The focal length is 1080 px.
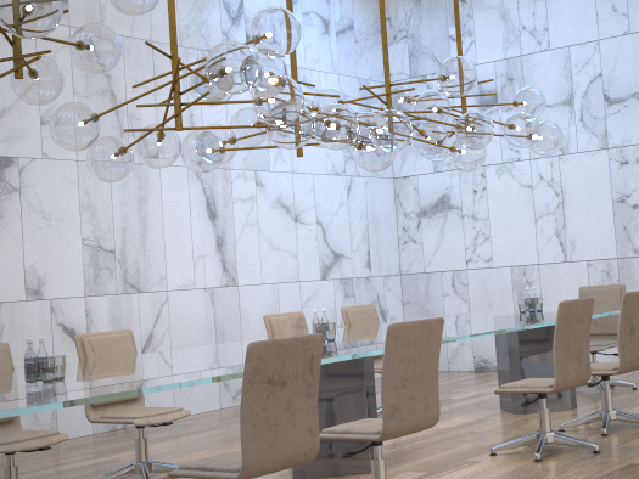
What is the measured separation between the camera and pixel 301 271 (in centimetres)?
1237

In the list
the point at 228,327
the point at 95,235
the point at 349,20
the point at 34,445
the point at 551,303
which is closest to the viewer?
the point at 34,445

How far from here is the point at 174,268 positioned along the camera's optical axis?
1089 centimetres

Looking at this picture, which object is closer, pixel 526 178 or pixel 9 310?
pixel 9 310

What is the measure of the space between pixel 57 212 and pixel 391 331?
17.5 ft

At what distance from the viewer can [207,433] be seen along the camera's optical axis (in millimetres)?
9400

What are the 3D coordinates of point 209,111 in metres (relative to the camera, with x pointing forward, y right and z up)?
(11.44, -1.15, 1.35)

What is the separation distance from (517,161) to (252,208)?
130 inches

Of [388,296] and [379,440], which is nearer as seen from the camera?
[379,440]

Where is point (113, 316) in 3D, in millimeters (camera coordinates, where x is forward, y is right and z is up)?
(10252, -1911, -719)

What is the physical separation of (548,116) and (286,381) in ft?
28.0

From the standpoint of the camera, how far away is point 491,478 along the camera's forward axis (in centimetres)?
631

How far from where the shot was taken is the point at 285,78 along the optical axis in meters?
5.90

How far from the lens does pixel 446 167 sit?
1342cm

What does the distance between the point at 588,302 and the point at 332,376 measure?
174 cm

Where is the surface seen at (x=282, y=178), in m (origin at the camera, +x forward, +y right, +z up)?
(12.25, -0.41, 0.70)

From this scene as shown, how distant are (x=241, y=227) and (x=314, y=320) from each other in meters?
4.70

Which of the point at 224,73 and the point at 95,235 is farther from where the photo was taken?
the point at 95,235

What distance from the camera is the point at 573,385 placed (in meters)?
6.91

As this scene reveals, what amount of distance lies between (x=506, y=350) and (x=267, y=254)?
367 centimetres

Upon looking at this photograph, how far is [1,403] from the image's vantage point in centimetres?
438

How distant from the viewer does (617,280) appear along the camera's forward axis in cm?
1198

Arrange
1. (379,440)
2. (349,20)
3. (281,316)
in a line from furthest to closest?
(349,20)
(281,316)
(379,440)
